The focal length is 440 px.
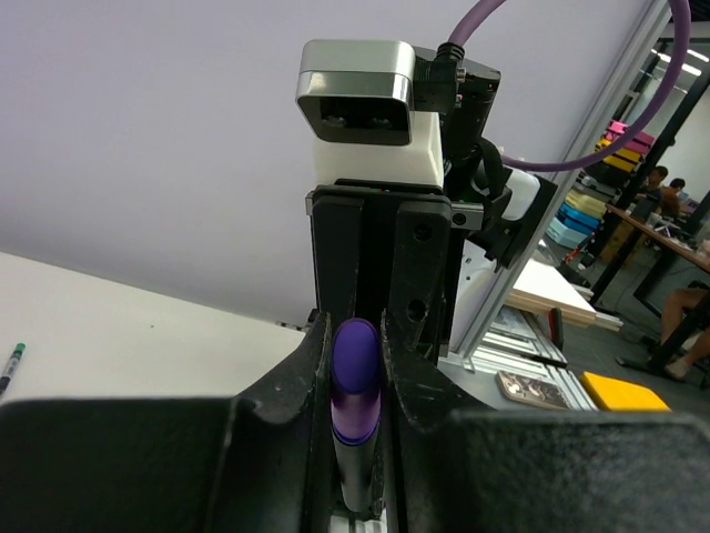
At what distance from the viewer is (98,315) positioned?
2.126ft

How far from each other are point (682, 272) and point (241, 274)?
4417 mm

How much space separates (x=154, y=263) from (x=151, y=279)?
3.4cm

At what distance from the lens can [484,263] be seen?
0.525 m

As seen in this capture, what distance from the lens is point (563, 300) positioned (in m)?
1.149

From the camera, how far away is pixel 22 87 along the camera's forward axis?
25.30 inches

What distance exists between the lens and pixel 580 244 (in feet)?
13.809

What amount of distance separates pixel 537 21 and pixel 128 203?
70.7 cm

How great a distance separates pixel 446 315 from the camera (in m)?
0.223

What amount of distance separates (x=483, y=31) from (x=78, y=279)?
73.9 centimetres

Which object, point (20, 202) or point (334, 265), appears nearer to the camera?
point (334, 265)

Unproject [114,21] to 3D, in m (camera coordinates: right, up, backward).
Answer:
(-0.349, 0.349, -0.608)

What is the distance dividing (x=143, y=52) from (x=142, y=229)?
0.932 feet

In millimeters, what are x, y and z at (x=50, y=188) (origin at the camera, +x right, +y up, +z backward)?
(-516, 133, -714)

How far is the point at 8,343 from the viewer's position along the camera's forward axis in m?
0.552

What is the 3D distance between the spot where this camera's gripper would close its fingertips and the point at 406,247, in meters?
0.043

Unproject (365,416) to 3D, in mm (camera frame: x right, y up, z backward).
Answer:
(1, -46, -133)

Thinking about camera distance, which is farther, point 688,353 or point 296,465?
point 688,353

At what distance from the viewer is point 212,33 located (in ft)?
2.036

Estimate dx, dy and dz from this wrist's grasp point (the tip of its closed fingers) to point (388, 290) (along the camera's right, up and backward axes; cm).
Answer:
(1.4, 0.9, -4.6)

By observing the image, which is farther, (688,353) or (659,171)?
(659,171)

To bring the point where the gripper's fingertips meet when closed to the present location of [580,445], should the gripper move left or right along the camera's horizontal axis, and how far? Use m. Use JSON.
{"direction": "right", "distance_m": 0.018}

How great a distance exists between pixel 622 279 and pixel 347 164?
4.967 meters

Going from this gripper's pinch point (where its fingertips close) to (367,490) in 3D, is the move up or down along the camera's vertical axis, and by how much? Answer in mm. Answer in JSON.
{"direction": "down", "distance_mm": 67}

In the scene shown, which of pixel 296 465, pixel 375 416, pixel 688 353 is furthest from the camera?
pixel 688 353

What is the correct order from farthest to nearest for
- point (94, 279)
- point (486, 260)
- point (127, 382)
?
point (94, 279)
point (127, 382)
point (486, 260)

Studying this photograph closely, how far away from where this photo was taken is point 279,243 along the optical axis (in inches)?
30.72
